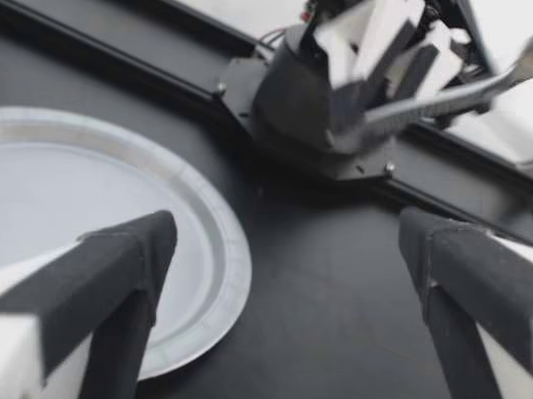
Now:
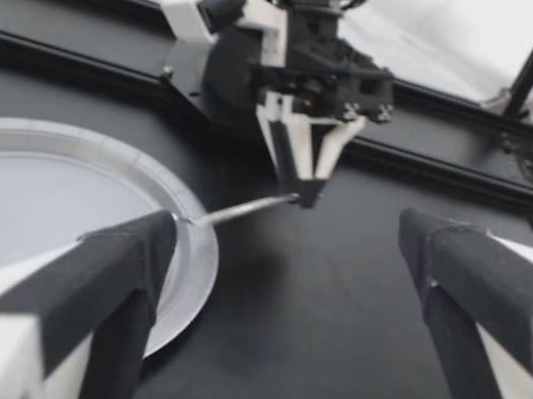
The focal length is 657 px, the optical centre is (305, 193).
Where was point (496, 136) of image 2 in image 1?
[527, 199]
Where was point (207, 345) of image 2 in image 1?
[231, 365]
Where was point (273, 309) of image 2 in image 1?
[297, 339]
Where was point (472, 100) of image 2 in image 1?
[508, 159]
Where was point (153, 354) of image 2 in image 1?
[177, 369]
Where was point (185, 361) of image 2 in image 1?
[208, 378]
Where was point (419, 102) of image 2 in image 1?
[456, 153]
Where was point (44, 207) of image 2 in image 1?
[90, 205]
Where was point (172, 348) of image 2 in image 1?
[198, 366]
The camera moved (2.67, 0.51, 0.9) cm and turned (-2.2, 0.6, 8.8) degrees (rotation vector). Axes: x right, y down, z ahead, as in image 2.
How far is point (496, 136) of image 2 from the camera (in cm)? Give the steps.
In image 1: (527, 199)
Lens distortion: small
With the camera's turn undone = (527, 199) rotated by (2.2, -0.6, -8.8) degrees = (516, 140)
Parallax in x = 516 - 496 = 20 px
Pixels from centre = 516 - 305 = 211 px
Depth = (focal length * move right - pixels from centre * move ahead) / parallax = (657 * 2.67 - 211 * 0.9) / 20 = (1754.19 - 189.9) / 20 = 1564.29 / 20 = 78.2 cm
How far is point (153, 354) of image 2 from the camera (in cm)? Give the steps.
In image 1: (177, 369)
Lens distortion: small
With the camera's turn undone = (177, 369) rotated by (2.2, -0.6, -8.8) degrees = (197, 360)
Parallax in x = 197 - 153 = 44 px
Pixels from centre = 197 - 305 = -108 px
Depth = (focal length * move right - pixels from centre * move ahead) / parallax = (657 * 2.67 - (-108) * 0.9) / 44 = (1754.19 - (-97.2)) / 44 = 1851.39 / 44 = 42.1 cm
